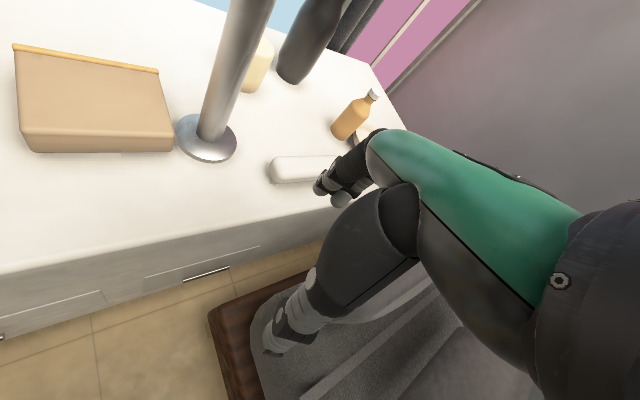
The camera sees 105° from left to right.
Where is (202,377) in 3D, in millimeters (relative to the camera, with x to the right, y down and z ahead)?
(-461, 697, 964)

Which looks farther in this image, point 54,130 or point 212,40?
point 212,40

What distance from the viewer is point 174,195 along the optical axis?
1.431 ft

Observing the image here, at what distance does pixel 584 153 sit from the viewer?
102.8 centimetres

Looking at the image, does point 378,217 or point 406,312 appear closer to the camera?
point 378,217

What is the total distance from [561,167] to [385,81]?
996 millimetres

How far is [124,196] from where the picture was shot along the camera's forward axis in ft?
1.291

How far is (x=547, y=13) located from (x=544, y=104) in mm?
378

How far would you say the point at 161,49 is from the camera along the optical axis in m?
0.566

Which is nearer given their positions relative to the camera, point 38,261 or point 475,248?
point 475,248

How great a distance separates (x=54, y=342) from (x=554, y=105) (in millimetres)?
2109

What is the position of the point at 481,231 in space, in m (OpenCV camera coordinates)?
(0.045, 0.009, 0.068)

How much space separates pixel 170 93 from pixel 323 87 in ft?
1.710

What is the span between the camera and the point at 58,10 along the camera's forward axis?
0.473 meters

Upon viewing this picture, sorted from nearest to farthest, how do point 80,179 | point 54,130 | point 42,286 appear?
1. point 54,130
2. point 80,179
3. point 42,286

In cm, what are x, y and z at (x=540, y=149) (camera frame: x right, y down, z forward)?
(101.5, -23.2, 113.0)

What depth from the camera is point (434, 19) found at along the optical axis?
122.6 centimetres

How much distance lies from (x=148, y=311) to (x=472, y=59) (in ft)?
6.256

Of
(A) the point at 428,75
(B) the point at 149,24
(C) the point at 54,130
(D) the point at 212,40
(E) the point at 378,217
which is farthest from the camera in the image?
(A) the point at 428,75

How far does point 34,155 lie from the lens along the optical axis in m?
0.355

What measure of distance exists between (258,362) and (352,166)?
0.724m

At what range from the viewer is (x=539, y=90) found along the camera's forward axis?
1.106 meters

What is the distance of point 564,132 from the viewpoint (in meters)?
1.064
